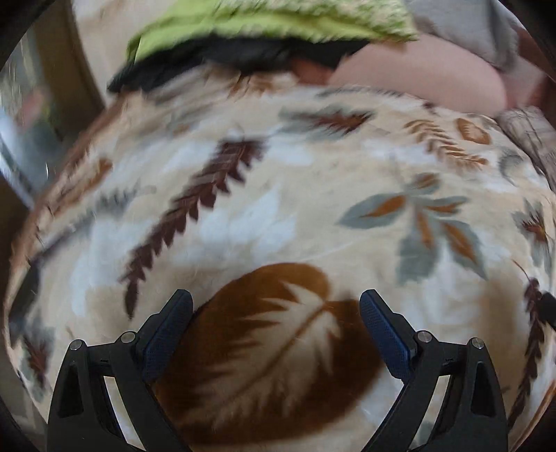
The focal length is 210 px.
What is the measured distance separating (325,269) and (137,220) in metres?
0.169

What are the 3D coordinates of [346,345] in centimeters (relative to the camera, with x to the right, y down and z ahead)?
(4.0, 6.5, 10.6)

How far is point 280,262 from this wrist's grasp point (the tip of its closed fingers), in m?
0.019

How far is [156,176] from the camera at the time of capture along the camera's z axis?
0.206 m

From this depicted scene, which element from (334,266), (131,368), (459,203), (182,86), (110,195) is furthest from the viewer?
(182,86)

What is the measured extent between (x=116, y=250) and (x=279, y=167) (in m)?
0.171

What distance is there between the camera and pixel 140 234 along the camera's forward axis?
15.9cm

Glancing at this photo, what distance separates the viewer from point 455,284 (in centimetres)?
12.0

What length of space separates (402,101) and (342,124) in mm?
221

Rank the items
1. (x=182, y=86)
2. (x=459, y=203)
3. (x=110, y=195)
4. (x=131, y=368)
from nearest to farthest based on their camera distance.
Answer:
1. (x=131, y=368)
2. (x=459, y=203)
3. (x=110, y=195)
4. (x=182, y=86)

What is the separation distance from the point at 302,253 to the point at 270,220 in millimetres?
37

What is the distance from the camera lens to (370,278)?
13.2 cm

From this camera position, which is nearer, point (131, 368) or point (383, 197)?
point (131, 368)

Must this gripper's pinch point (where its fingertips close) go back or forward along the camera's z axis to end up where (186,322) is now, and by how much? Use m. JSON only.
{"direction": "back", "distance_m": 0.029}

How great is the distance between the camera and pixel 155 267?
0.457ft

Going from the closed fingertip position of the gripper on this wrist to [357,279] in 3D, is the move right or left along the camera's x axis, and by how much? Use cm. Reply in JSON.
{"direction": "right", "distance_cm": 5.3}

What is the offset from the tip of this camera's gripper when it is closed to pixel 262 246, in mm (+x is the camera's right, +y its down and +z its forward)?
(-10, -24, 19)

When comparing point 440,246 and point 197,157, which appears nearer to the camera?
point 440,246

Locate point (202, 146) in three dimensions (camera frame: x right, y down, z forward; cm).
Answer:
(-8.8, -10.1, 23.0)

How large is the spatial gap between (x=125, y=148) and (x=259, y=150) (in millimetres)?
240

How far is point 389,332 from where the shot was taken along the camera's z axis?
0.074m

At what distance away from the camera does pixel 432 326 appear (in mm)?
105

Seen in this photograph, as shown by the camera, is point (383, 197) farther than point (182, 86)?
No

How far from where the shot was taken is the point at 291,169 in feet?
0.649

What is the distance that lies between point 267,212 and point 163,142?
20.9cm

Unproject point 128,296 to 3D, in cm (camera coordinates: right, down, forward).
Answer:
(-10.9, 4.8, 12.4)

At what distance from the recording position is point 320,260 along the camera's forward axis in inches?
5.58
